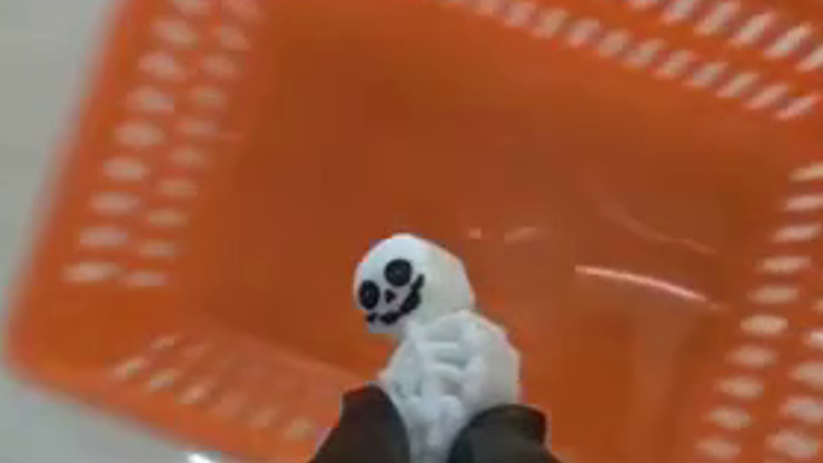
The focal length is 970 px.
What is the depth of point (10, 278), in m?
0.232
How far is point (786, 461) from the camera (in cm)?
18.8
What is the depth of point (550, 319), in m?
0.222
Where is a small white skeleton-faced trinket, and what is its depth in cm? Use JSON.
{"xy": [420, 328], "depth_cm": 11.1}
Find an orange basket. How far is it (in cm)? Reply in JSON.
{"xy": [308, 122], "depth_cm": 22.4}
